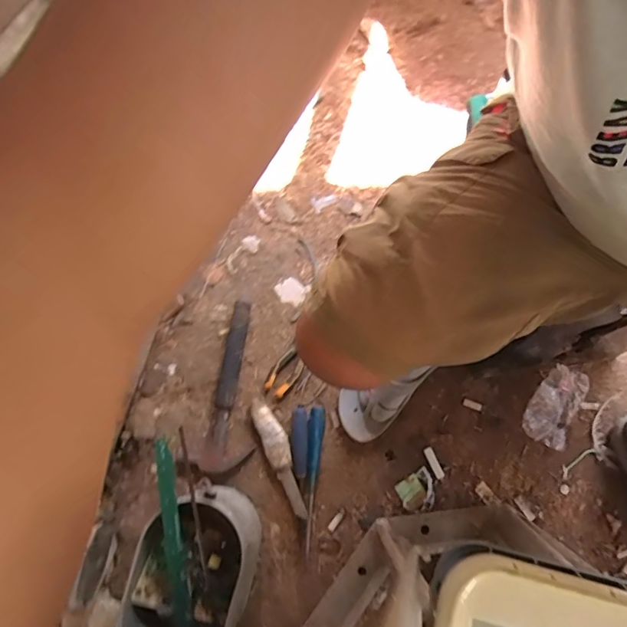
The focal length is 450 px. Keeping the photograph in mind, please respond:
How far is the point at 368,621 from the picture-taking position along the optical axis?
2.349 ft

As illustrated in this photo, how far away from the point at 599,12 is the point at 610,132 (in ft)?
0.246

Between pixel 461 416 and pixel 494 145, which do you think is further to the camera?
pixel 461 416

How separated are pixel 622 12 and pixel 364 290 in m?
0.228

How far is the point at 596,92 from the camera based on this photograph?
208mm

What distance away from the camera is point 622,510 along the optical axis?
726 millimetres

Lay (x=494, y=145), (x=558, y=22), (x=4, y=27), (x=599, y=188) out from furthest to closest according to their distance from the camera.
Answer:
(x=4, y=27)
(x=494, y=145)
(x=599, y=188)
(x=558, y=22)

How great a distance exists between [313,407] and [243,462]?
0.503ft

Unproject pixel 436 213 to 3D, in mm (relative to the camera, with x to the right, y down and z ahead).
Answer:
(105, -85, 385)

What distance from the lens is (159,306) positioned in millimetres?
160

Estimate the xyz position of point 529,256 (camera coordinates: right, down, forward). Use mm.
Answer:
(187, -49, 391)

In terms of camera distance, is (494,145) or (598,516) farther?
(598,516)

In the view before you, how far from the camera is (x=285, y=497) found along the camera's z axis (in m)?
0.775

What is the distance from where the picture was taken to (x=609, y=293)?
45.4cm

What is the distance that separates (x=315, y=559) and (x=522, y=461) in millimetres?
383

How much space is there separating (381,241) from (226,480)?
558mm

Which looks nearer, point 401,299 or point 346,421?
point 401,299

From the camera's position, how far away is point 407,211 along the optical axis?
1.285 ft

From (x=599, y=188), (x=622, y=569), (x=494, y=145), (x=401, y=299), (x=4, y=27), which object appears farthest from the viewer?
(x=622, y=569)

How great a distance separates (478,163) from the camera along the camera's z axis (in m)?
0.405

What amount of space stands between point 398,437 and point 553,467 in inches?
10.13

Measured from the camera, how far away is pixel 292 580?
0.757m

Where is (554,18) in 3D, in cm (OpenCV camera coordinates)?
(10.2, -12.4, 19.1)
